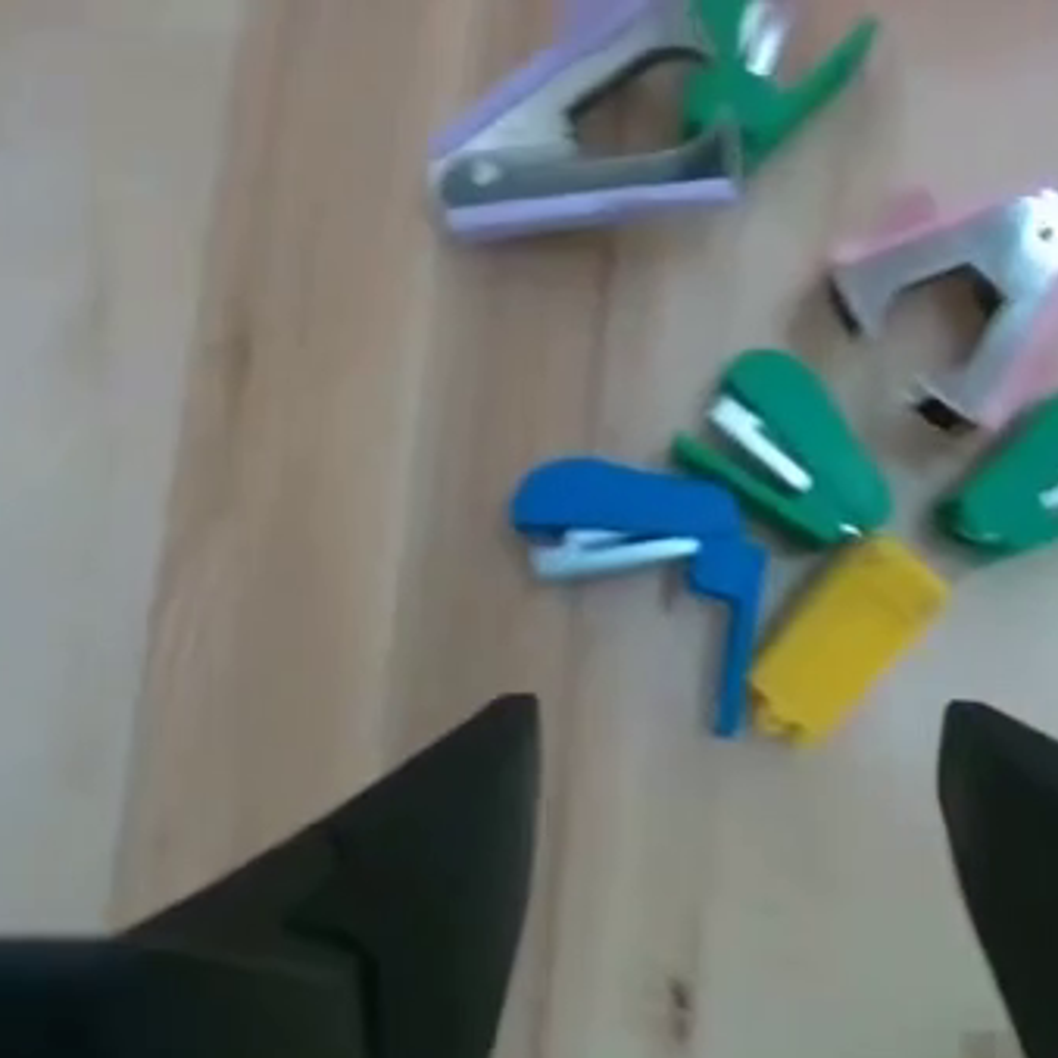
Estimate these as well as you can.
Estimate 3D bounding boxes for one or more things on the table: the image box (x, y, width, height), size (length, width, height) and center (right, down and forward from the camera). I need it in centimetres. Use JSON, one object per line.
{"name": "yellow mini stapler", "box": [749, 537, 200, 209], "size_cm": [3.7, 1.9, 2.2], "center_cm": [5.2, 2.0, 17.2]}
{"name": "blue mini stapler", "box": [509, 459, 256, 278], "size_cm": [5.4, 3.1, 1.5], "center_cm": [2.4, 0.7, 17.9]}
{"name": "green mini stapler", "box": [671, 350, 222, 199], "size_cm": [3.7, 2.6, 1.5], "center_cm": [4.7, -1.2, 18.1]}

